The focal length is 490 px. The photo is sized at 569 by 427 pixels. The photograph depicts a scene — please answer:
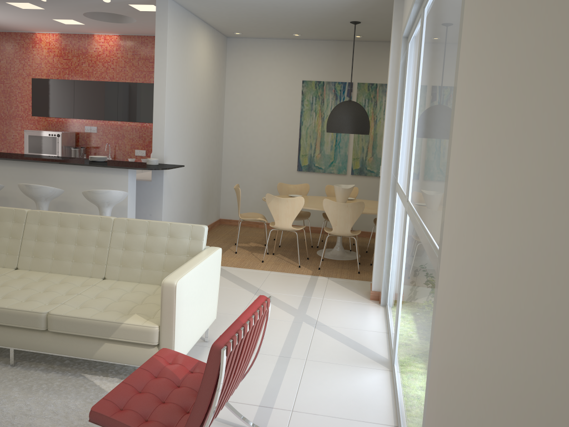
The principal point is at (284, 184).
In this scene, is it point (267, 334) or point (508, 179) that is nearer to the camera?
point (508, 179)

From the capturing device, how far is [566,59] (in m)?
0.65

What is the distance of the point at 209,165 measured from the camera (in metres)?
7.83

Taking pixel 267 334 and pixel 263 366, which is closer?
pixel 263 366

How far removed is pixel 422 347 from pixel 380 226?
2840 mm

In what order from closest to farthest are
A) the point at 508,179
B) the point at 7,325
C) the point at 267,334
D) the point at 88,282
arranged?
the point at 508,179, the point at 7,325, the point at 88,282, the point at 267,334

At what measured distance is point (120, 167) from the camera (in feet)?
17.6

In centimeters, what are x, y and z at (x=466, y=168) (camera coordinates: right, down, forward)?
(46, -4, 124)

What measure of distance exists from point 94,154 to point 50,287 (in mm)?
5612

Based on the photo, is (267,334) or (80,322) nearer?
(80,322)

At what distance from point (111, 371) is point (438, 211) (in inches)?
99.7

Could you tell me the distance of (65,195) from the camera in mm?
5629

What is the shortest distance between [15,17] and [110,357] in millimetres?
6518

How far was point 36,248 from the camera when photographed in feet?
13.3

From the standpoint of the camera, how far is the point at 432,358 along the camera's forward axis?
1545 millimetres

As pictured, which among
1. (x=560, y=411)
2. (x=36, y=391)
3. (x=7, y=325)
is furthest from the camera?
(x=7, y=325)

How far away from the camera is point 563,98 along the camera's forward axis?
2.14 feet

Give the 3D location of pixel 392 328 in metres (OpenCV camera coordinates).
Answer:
(0.89, 1.19, 4.06)

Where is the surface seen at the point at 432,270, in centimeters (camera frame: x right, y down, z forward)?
(64, 37, 214)

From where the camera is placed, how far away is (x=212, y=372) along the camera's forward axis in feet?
6.78

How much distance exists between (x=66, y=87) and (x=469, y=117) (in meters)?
8.49

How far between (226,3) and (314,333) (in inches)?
158

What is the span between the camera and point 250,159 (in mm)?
8414
